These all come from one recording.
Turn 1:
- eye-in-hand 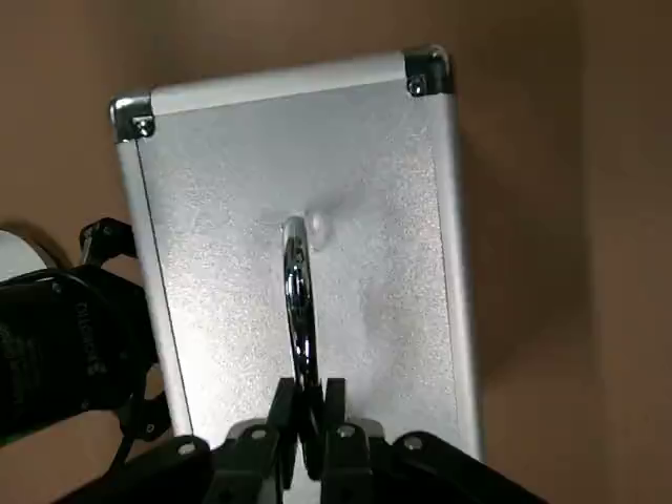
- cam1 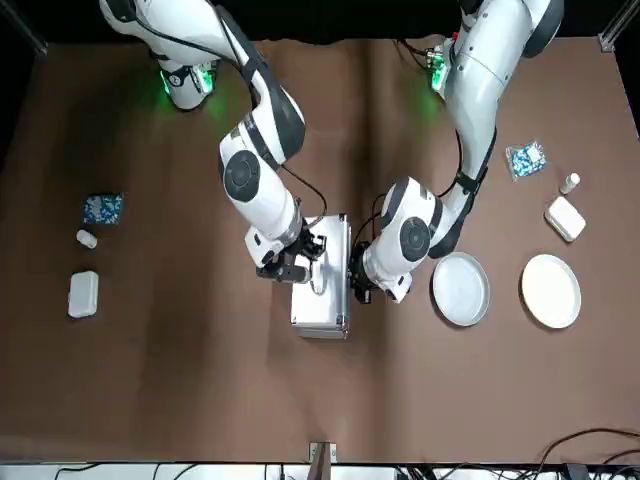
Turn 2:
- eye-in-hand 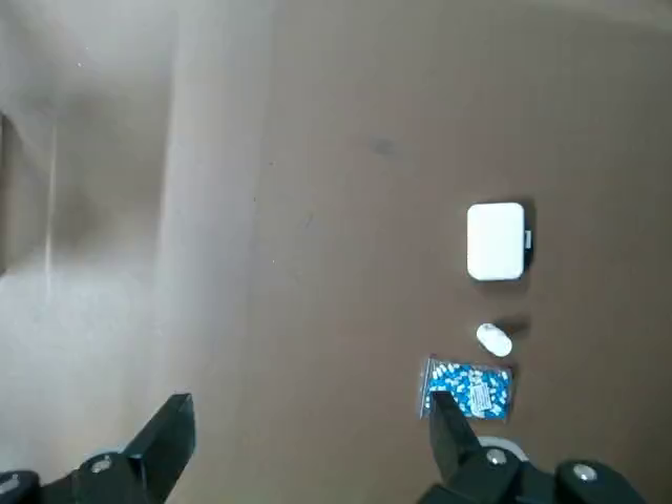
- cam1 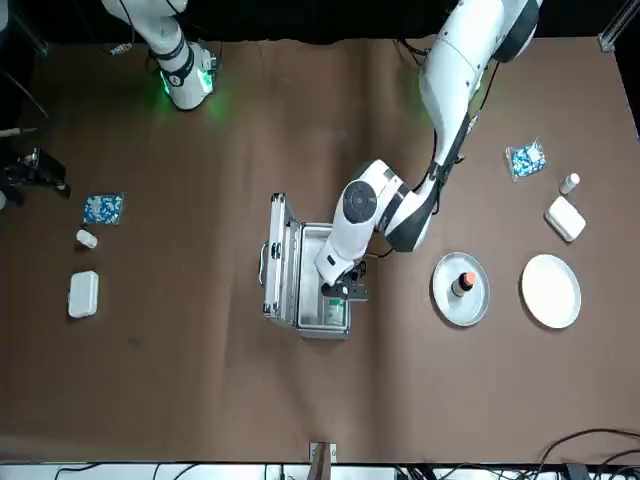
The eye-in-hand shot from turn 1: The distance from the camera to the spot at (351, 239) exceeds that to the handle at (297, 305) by 0.04 meters.
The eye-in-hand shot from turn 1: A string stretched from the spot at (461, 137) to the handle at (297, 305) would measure 0.22 meters.
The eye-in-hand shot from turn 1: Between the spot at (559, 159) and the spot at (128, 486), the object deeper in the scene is the spot at (559, 159).
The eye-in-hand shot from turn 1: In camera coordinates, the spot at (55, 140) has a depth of 0.44 meters.
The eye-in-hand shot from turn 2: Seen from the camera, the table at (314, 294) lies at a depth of 0.61 meters.
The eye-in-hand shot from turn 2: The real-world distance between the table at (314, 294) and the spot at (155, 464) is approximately 0.50 meters.
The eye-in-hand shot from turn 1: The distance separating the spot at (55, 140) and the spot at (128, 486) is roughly 0.47 meters.
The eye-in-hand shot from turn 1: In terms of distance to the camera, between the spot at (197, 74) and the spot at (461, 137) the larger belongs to the spot at (197, 74).
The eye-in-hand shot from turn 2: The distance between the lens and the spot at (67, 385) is 0.63 meters.
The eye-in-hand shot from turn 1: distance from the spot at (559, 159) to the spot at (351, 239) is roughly 0.20 meters
